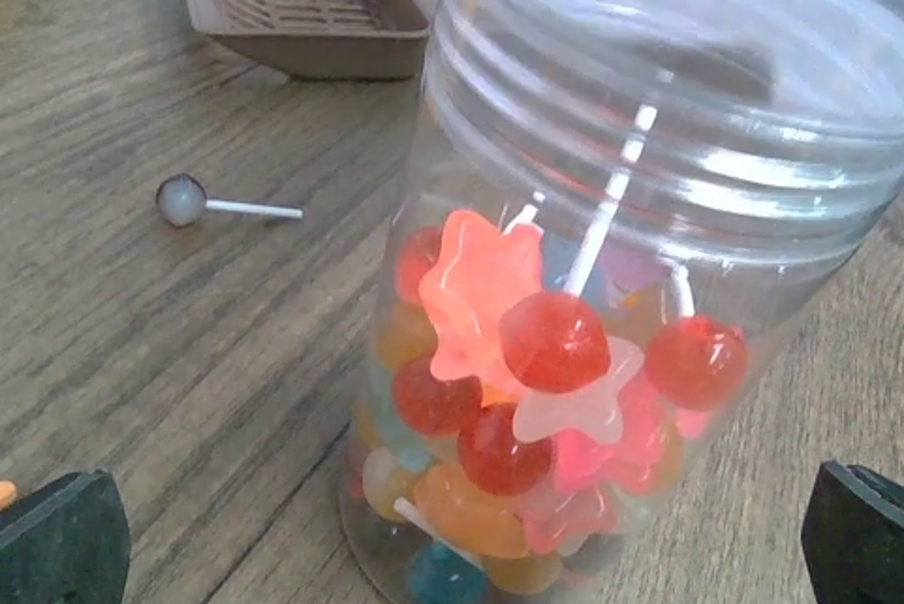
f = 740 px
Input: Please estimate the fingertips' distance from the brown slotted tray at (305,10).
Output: I estimate 29.0 centimetres.
